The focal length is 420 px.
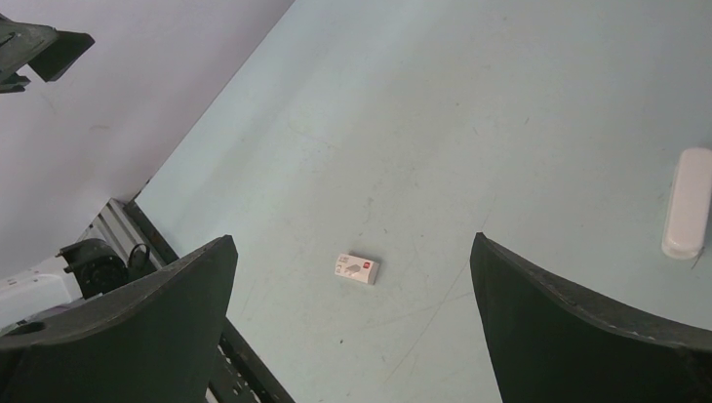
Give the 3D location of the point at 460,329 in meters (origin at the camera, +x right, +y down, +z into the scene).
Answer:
(0.118, 0.144, 0.474)

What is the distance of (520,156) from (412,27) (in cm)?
33.1

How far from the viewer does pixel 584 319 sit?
0.260 ft

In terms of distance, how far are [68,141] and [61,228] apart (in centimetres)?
19.8

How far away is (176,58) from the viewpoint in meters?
0.90

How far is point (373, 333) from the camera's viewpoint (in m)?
0.52

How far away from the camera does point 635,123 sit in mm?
480

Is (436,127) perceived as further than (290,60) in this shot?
No

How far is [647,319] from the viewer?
8.0cm

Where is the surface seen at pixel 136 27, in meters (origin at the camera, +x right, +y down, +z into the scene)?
(-0.433, -0.341, 0.818)

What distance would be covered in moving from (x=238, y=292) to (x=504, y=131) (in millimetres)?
453

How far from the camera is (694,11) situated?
0.50 m

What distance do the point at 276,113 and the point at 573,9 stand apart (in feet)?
1.68

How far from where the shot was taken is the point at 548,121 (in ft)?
1.74

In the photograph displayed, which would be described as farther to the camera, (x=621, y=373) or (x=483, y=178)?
(x=483, y=178)

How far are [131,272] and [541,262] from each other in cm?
62.7

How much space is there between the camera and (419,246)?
0.54 meters

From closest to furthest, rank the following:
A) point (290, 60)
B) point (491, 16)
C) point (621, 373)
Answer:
point (621, 373) < point (491, 16) < point (290, 60)

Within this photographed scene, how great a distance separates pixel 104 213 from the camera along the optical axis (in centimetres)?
91.7

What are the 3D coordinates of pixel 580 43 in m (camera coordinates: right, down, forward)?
(0.302, -0.212, 0.557)

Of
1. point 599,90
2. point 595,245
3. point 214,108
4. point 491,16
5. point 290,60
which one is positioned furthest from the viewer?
point 214,108

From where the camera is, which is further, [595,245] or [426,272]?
[426,272]

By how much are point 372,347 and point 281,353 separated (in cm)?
13.5
